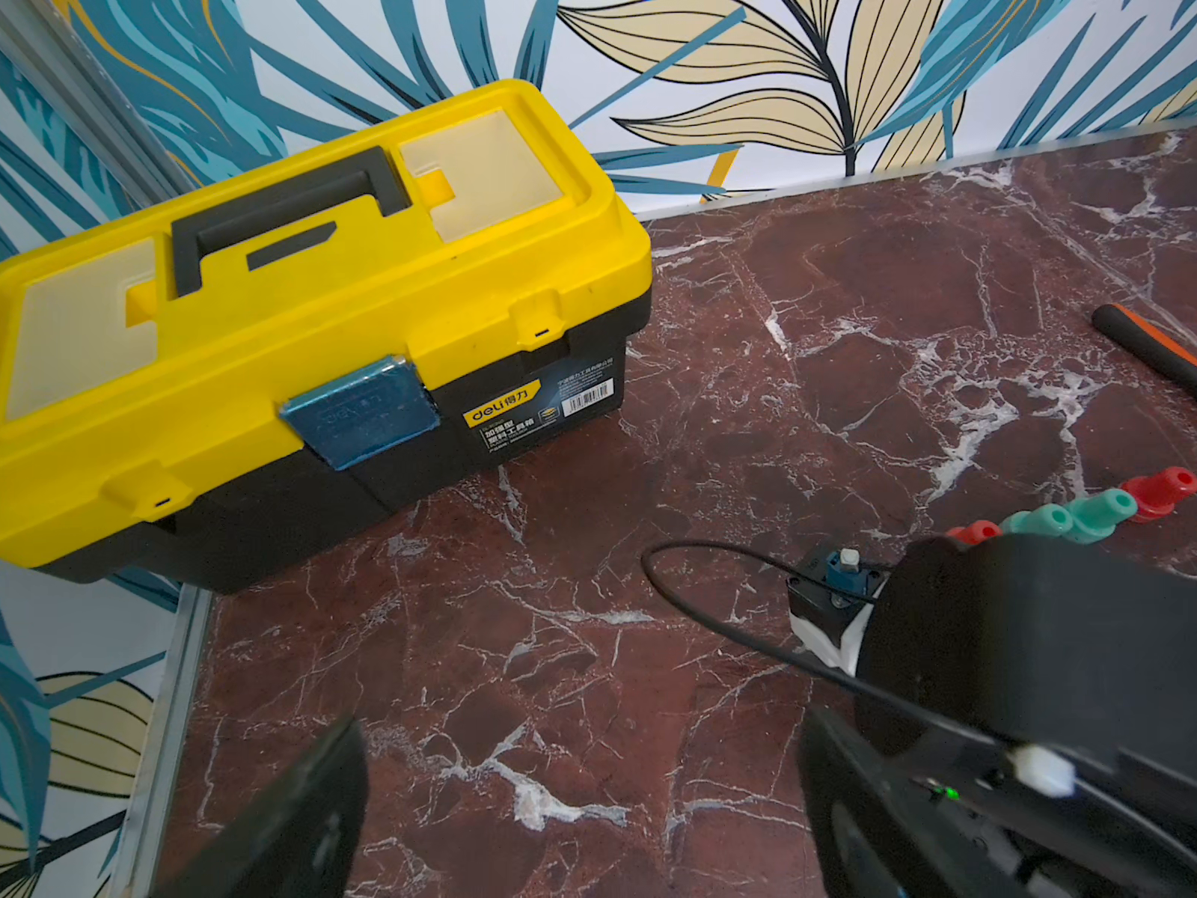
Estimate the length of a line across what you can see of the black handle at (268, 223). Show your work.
Real size ≈ 12.8 cm
Endpoints: (172, 261), (397, 173)
Size in the image = sqrt((397 - 172)^2 + (261 - 173)^2) = 242 px
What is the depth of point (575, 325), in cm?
28.9
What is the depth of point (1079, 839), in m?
0.108
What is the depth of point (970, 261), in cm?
46.0
